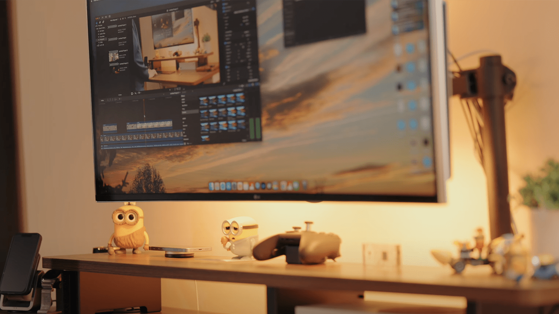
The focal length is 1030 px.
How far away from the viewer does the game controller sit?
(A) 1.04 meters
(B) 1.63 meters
(B) 1.63 meters
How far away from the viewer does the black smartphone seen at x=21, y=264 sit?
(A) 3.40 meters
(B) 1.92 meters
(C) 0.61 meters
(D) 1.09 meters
(B) 1.92 meters
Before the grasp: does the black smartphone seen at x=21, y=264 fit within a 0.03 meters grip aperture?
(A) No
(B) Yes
(A) No
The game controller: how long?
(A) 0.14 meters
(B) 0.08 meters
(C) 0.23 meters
(A) 0.14 meters
